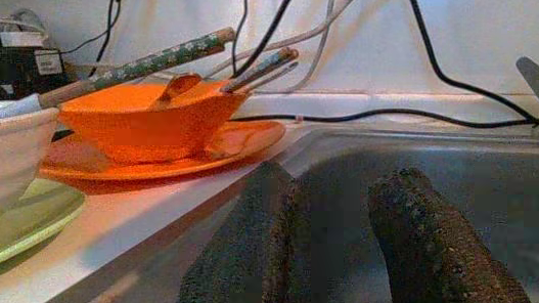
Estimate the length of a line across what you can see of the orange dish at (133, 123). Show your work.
Physical size ≈ 12.3 cm
Edges: (69, 126), (226, 120)
Size in the image = √((226 − 69)² + (126 − 120)²) = 157 px
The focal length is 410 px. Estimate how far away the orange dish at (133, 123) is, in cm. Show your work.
Distance = focal length × physical size / size in the image = 410 × 12.3 / 157 = 32.1 cm
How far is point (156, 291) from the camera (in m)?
0.17
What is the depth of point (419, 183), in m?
0.09
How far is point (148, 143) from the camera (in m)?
0.33
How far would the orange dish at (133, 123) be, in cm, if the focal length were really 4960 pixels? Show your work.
Distance = focal length × physical size / size in the image = 4960 × 12.3 / 157 = 388.6 cm
